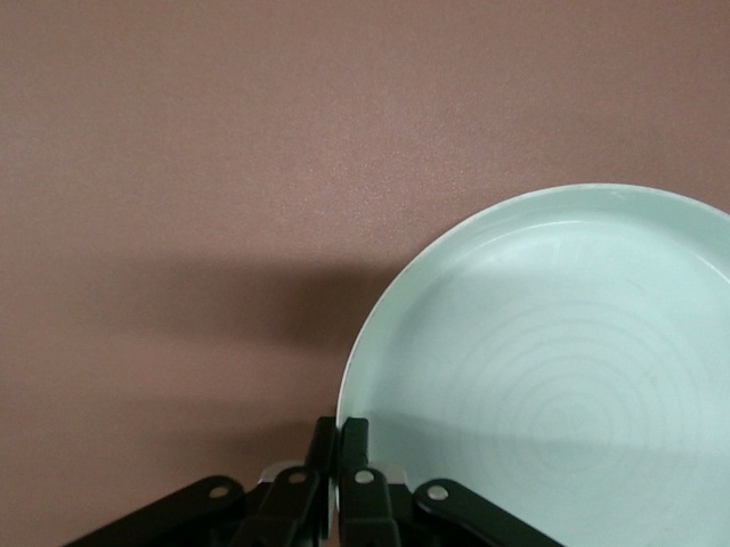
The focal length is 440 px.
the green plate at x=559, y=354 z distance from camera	16.5 centimetres.
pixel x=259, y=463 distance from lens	17.3 centimetres.
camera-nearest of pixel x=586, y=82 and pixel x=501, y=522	Pixel x=501, y=522.
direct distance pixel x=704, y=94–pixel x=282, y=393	19.2 centimetres.
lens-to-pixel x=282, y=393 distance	17.0 centimetres.
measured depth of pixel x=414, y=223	16.4 centimetres.
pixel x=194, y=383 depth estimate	17.0 centimetres.
